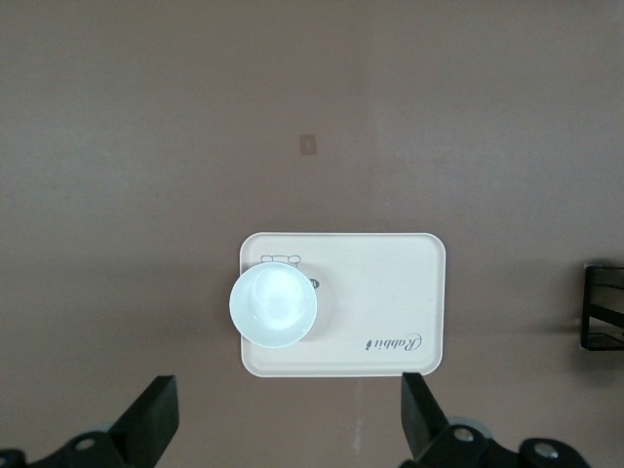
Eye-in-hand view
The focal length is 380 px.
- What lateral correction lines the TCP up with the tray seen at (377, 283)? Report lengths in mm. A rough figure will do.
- right by 104mm
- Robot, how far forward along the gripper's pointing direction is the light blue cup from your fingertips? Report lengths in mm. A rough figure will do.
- around 386mm
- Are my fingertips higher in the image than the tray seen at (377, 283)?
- no
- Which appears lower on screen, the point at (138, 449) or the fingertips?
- the point at (138, 449)
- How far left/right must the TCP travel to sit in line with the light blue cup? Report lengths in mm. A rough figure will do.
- left by 50mm
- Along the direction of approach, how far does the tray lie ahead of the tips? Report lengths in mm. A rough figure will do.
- around 406mm
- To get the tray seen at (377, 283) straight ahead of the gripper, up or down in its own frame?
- down
